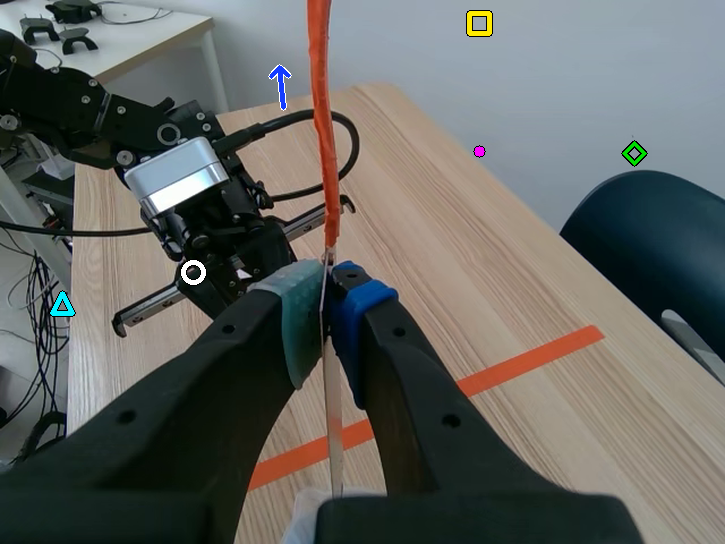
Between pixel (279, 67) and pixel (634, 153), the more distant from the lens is pixel (279, 67).
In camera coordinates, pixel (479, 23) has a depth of 91.4 centimeters.
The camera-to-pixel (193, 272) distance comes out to 25.6 centimeters.
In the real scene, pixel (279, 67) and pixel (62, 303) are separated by 93.8 centimeters, point to point.
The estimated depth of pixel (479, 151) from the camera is 111.4 centimeters.
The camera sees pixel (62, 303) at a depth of 130.4 centimeters.
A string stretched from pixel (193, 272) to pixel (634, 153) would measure 99.4 centimeters.
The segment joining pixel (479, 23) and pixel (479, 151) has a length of 29.7 centimeters.
